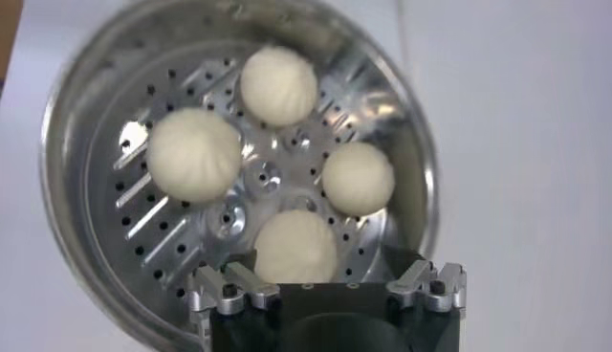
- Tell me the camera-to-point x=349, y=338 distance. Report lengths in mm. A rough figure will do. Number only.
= 127
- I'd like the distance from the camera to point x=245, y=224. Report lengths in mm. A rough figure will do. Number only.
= 284
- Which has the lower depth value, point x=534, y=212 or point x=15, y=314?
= point x=15, y=314
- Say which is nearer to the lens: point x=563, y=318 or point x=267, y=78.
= point x=267, y=78
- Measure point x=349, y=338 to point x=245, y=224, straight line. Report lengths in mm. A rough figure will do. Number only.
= 175
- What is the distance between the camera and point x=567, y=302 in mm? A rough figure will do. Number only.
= 356
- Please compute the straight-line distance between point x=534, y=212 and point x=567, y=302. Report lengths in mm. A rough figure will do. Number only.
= 107
